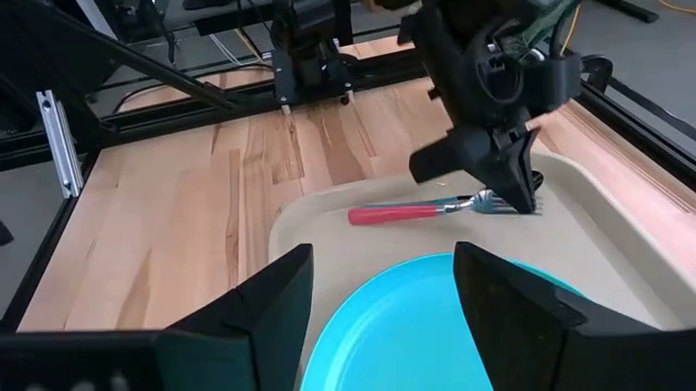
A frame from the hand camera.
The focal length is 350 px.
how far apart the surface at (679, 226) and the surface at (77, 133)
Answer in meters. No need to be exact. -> 0.77m
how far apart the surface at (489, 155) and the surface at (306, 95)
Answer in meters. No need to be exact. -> 0.36m
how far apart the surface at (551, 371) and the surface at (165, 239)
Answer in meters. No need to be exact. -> 0.43m
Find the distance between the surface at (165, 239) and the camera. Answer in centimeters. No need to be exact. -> 41cm
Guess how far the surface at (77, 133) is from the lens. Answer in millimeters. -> 529mm
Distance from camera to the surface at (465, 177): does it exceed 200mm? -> yes
